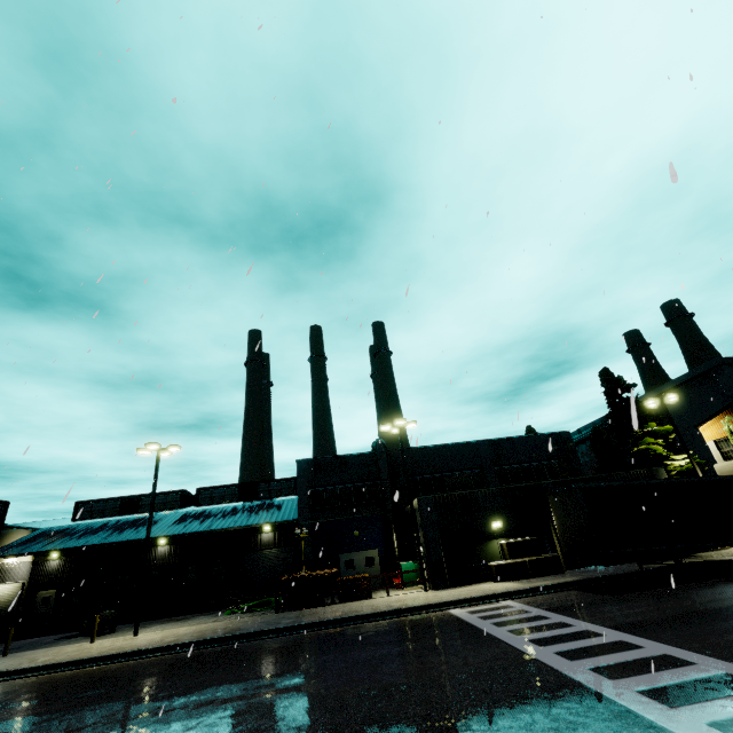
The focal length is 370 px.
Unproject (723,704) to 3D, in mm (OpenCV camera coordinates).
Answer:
(5525, 5241, 5676)

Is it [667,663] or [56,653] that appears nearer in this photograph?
[667,663]

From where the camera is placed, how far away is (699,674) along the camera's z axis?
6812mm

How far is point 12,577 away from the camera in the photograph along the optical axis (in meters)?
30.7

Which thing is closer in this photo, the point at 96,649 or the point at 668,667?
the point at 668,667

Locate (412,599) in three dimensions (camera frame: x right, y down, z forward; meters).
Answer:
(2.34, 11.76, 18.50)

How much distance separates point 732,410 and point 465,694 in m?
27.4

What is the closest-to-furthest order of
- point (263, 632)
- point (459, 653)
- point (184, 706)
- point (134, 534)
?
1. point (184, 706)
2. point (459, 653)
3. point (263, 632)
4. point (134, 534)

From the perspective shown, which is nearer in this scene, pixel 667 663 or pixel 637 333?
pixel 667 663

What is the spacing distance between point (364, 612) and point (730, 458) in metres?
25.7

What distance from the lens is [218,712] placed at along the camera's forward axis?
811 centimetres

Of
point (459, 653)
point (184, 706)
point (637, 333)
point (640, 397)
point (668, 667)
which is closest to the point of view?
point (668, 667)

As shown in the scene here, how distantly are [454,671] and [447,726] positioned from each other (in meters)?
2.81

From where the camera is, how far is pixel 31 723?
29.8ft

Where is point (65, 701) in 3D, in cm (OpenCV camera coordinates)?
(-859, 958, 1048)

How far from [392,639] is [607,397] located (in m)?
28.1

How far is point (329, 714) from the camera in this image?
7277 millimetres

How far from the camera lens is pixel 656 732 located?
521cm

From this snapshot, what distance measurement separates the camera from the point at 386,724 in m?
6.53

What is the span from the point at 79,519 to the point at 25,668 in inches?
1099

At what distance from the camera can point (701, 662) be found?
729 cm

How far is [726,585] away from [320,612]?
668 inches

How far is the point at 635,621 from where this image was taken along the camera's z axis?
34.9ft
